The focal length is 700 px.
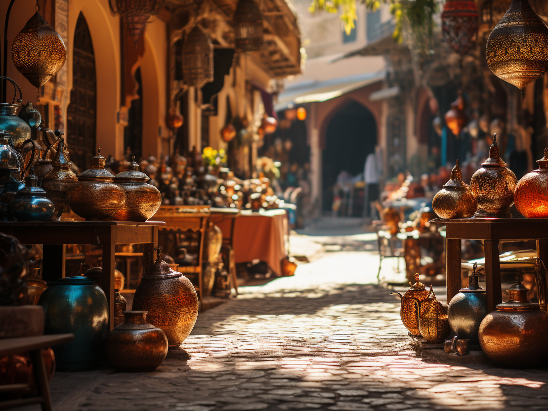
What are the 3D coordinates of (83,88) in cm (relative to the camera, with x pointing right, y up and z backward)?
(-238, 147, -879)

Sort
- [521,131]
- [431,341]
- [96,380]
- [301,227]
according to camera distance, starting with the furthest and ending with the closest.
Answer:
[301,227], [521,131], [431,341], [96,380]

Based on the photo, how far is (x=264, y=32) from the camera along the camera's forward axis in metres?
13.9

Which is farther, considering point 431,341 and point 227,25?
point 227,25

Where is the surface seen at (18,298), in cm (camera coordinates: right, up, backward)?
(-120, -44, -331)

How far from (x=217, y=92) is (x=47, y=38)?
6.96 meters

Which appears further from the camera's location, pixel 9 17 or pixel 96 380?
pixel 9 17

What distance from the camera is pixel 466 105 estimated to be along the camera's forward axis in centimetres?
1363

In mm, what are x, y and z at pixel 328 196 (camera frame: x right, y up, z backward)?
(2403, 400, -30530)

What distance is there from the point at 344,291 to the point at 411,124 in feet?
52.7

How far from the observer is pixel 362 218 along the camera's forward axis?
26817mm

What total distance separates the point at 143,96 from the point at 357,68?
19260 mm

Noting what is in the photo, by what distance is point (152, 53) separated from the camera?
10225mm

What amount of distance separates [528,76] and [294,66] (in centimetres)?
1297

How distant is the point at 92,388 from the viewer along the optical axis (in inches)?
146

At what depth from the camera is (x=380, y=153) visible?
25181 millimetres

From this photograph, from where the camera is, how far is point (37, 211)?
13.7 ft

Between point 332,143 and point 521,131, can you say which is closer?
point 521,131

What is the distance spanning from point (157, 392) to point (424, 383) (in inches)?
56.3

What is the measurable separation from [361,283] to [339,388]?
5.72 metres

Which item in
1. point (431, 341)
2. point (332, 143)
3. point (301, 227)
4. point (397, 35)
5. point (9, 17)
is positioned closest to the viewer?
point (431, 341)

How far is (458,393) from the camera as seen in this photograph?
11.6ft

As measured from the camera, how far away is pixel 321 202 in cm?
2857
